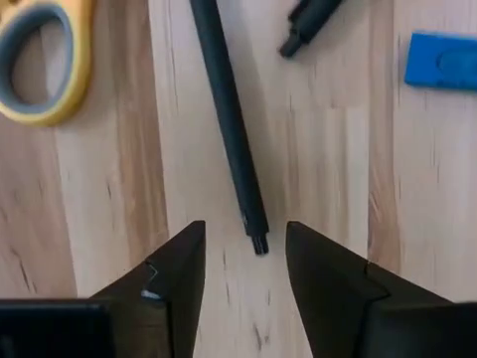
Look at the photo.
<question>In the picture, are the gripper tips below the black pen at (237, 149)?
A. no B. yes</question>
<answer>B.</answer>
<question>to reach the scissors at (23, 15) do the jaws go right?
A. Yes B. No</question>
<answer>B.</answer>
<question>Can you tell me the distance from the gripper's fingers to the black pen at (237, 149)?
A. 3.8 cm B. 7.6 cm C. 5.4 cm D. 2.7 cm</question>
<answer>A.</answer>
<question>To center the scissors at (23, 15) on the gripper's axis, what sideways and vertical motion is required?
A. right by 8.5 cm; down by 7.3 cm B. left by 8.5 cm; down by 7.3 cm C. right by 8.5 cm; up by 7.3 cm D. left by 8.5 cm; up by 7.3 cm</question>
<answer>D.</answer>
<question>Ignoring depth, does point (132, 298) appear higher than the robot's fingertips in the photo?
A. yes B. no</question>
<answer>B.</answer>
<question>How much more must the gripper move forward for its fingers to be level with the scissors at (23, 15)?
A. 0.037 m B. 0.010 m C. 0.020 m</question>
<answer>A.</answer>
